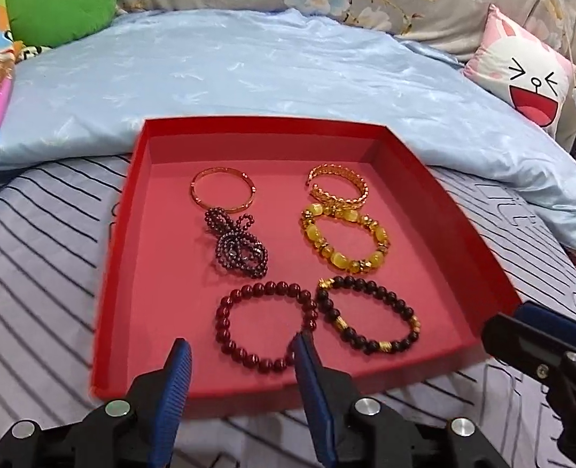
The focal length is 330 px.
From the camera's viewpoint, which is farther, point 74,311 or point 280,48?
point 280,48

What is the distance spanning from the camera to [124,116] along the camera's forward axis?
27.9cm

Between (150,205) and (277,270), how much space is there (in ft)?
0.377

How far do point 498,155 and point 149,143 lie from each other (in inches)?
17.64

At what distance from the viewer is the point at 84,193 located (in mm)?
246

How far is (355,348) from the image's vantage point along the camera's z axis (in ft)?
0.601

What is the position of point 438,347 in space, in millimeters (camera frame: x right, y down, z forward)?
(102, 72, 192)

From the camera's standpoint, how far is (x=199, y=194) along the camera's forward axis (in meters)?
0.264

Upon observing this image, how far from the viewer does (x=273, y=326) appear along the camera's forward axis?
187mm

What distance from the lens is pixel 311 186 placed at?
295 millimetres

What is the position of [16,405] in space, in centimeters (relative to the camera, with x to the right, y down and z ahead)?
(-14.6, 9.3, 11.5)

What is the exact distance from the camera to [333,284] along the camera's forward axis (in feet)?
0.699

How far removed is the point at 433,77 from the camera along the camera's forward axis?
695 mm

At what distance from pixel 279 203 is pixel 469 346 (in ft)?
0.597

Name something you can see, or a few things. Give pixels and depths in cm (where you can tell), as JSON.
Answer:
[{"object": "red tray", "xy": [156, 212], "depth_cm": 24.0}, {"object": "striped sheet", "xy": [28, 298], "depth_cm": 16.4}, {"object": "thin gold bangle", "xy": [223, 187]}, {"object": "coiled dark bead chain", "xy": [236, 243]}, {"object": "gold openwork cuff", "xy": [339, 184], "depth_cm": 30.4}, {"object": "yellow bead bracelet", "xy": [345, 242]}]

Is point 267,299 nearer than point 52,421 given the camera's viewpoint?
No

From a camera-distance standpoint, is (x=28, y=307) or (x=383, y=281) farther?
(x=383, y=281)

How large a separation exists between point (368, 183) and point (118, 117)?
25.3 cm
